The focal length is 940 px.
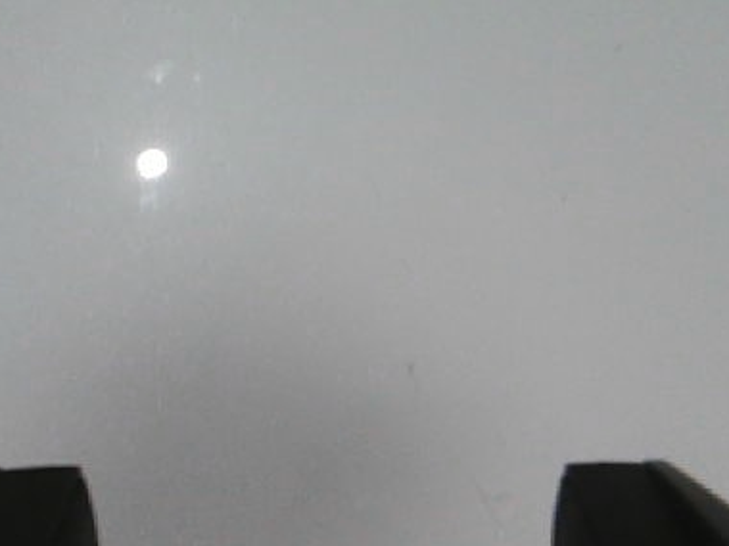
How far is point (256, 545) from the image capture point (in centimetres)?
36.7

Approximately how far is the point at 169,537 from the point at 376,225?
15.9 cm

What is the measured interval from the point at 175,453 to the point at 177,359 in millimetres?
40

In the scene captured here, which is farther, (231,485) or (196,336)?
(196,336)

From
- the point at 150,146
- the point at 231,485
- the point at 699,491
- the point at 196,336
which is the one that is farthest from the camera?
the point at 150,146

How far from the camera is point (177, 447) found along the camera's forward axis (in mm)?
382

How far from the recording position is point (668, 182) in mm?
428

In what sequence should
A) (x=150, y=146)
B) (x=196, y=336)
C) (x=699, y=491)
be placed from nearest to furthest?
(x=699, y=491), (x=196, y=336), (x=150, y=146)

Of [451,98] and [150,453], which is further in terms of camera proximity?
[451,98]

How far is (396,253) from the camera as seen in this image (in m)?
0.415

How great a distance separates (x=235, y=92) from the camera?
17.62 inches

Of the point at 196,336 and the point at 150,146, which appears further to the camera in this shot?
the point at 150,146

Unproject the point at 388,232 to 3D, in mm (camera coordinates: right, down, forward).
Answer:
(10, -18, 419)

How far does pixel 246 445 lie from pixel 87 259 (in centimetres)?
11.2

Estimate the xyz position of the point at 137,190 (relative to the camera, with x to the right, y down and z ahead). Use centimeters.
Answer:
(-10.4, -3.8, 42.8)

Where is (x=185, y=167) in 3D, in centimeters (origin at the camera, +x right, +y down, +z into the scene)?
(-8.3, -4.9, 43.2)

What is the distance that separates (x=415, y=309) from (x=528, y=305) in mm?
48

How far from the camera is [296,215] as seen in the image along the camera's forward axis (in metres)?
0.422

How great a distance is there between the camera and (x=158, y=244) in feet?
1.369

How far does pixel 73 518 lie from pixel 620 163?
0.370m

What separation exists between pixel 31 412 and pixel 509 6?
0.291 meters

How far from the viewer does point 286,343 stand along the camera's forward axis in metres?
0.399

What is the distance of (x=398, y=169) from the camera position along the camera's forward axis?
431 mm
